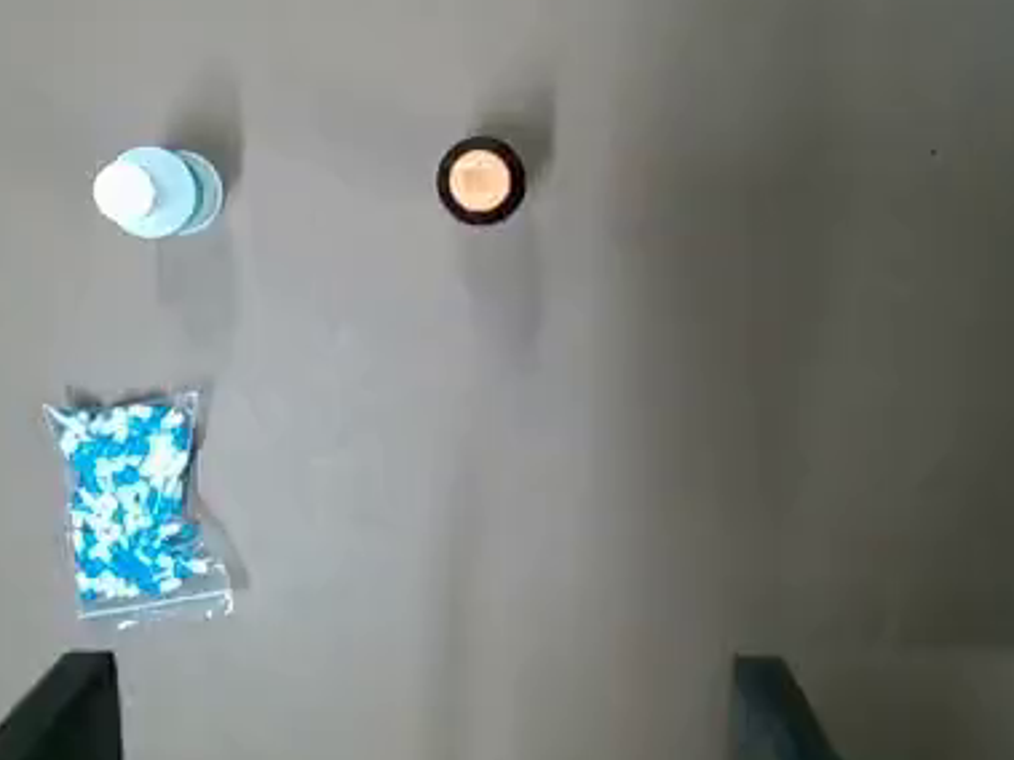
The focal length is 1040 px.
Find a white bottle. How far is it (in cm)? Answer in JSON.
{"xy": [156, 194], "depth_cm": 50.7}
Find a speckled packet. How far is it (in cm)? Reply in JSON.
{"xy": [140, 549], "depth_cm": 61.2}
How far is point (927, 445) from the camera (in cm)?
60.3
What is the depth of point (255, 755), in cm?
63.3
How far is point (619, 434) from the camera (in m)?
0.606
